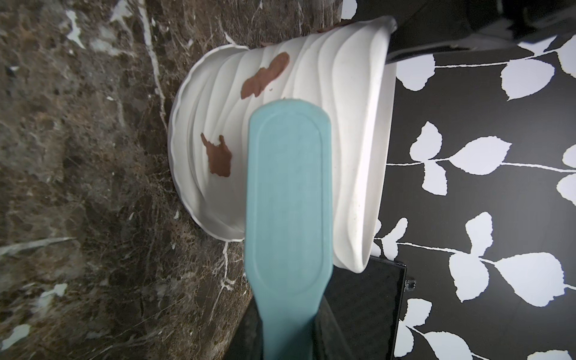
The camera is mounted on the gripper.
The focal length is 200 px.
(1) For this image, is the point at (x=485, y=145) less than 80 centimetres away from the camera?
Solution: yes
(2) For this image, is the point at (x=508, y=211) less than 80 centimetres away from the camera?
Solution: yes
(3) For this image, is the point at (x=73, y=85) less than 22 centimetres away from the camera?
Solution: yes
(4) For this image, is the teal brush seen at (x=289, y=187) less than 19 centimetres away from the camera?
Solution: yes
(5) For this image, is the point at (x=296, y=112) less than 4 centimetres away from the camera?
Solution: no
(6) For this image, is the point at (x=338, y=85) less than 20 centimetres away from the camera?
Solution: yes
